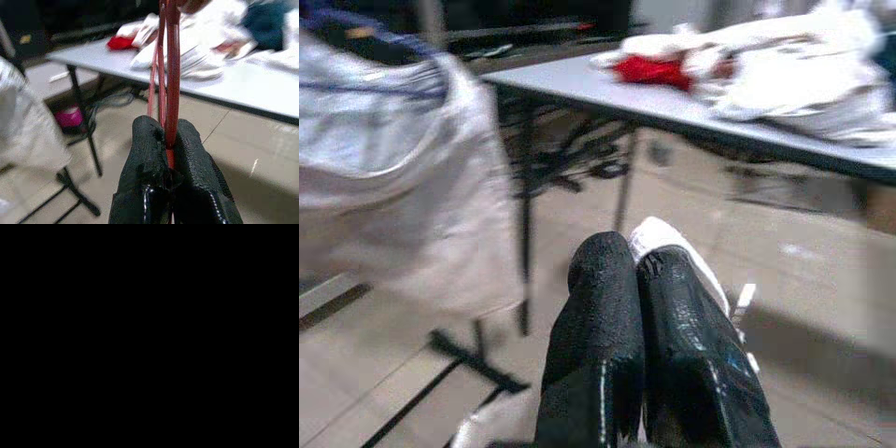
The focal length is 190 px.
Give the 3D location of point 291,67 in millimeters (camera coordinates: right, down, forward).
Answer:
(328, -97, 434)

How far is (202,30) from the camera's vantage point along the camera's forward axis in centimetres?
51.1

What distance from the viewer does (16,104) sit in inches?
20.74

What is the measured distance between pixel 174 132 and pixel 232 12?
59.2 cm

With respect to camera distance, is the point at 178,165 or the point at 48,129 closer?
the point at 178,165

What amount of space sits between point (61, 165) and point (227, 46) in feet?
2.179

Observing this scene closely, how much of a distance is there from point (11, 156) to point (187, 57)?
634 mm

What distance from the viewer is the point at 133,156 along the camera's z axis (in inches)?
2.54

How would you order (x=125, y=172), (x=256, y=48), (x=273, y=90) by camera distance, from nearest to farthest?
(x=125, y=172) < (x=273, y=90) < (x=256, y=48)

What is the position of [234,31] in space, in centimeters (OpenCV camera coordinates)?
(24.8, -22.5, 54.5)

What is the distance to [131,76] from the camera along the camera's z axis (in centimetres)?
49.3

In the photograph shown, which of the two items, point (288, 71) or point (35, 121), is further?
point (35, 121)

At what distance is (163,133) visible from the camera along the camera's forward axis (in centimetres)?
7.6

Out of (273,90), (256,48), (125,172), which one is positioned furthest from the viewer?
(256,48)

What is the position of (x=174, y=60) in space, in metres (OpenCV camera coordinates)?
(0.009, -0.017, 0.066)

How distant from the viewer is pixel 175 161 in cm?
6.9

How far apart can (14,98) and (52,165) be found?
0.899ft

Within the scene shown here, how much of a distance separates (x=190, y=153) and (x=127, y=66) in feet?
1.682

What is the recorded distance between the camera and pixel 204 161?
6.4cm

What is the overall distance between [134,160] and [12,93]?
0.564 metres

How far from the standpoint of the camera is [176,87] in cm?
6.9

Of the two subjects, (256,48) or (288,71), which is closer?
(288,71)

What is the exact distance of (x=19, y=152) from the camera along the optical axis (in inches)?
24.39
